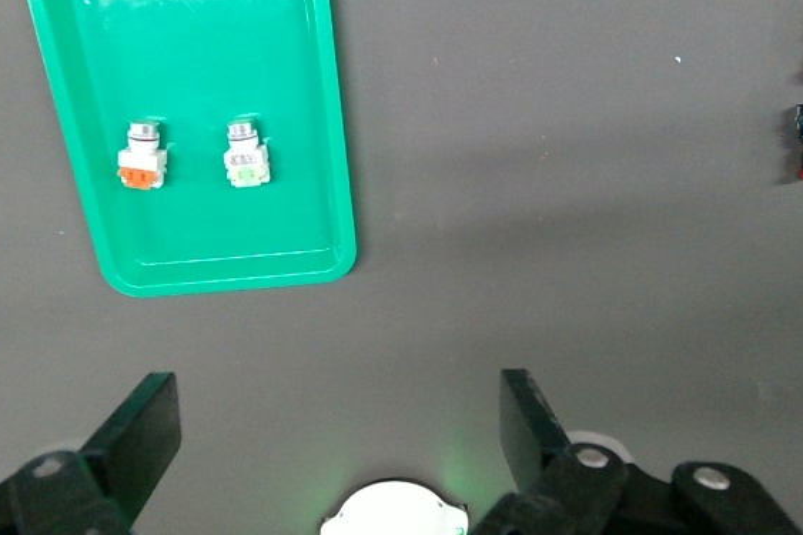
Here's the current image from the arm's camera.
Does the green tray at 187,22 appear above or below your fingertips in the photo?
In the photo, the green tray at 187,22 is above the fingertips.

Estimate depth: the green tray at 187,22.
I'd estimate 51.4 cm.

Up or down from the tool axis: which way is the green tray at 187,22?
The gripper should go up.

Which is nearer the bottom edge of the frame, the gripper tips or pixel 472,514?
Pixel 472,514 is closer to the bottom edge than the gripper tips.

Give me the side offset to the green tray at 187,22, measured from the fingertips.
Looks like 16.7 cm to the left.

